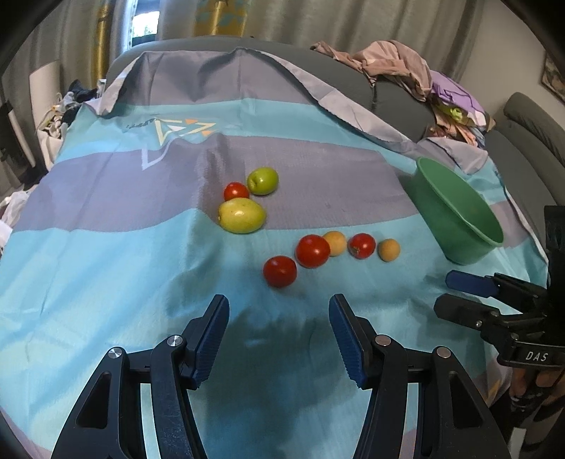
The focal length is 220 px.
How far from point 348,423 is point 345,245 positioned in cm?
16.5

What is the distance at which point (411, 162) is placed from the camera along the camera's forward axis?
0.441 m

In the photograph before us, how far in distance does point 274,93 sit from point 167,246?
1.524 ft

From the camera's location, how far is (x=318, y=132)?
42.3 cm

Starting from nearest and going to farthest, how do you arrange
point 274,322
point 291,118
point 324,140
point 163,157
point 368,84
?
1. point 274,322
2. point 163,157
3. point 324,140
4. point 291,118
5. point 368,84

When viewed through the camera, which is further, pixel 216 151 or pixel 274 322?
pixel 216 151

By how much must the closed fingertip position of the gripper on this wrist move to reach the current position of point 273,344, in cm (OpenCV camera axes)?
(-0.5, 3.3, 0.2)

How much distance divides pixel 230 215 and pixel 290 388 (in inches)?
5.96

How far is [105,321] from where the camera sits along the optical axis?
0.395 ft

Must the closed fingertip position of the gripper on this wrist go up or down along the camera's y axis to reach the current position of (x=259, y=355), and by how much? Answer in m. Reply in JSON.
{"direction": "down", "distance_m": 0.039}

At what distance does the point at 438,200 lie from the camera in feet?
0.728

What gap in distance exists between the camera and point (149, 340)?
0.106 meters

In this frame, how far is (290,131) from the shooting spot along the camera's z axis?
39.4cm

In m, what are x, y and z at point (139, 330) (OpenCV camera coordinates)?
(-0.089, 0.055, 0.107)

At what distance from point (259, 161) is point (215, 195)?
10.2 centimetres

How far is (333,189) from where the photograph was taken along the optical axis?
285mm

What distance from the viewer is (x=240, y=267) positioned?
0.186 metres

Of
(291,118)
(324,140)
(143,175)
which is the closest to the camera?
(143,175)

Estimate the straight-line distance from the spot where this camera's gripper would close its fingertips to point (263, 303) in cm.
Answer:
2.7

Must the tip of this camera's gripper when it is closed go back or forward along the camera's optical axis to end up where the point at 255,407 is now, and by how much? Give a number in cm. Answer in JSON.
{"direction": "back", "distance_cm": 1.9}

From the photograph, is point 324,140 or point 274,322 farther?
point 324,140

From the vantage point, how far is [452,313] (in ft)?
0.366

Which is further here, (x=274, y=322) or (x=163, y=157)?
(x=163, y=157)

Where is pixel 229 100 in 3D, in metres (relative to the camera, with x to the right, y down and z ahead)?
(-0.127, -0.339, 0.432)

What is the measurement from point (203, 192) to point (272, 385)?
0.179m

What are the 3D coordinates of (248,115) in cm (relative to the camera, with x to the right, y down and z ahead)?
(-7.4, -27.5, 41.4)

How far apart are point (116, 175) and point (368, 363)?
13.11 inches
